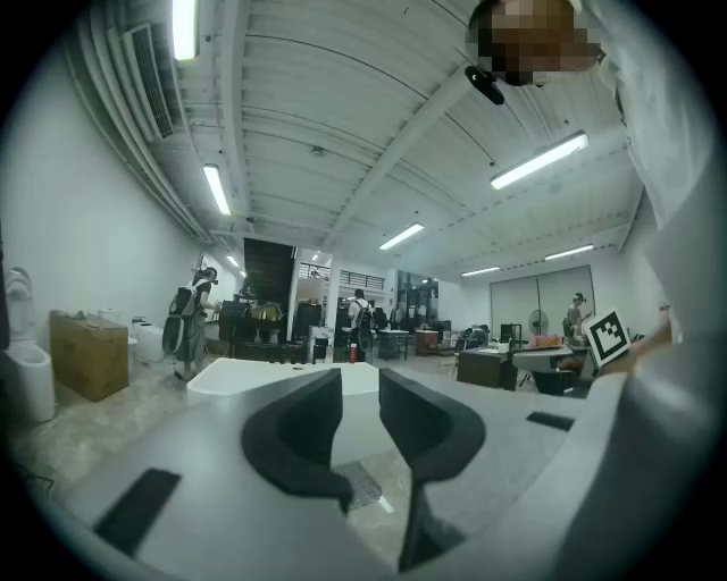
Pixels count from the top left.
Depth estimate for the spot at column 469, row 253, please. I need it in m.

4.066 m

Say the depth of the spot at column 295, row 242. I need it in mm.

3832 mm

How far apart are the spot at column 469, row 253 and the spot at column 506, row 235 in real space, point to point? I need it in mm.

1167 mm

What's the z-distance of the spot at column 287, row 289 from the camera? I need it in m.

4.224 m

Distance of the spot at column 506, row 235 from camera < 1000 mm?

no

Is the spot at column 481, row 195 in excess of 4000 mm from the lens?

no

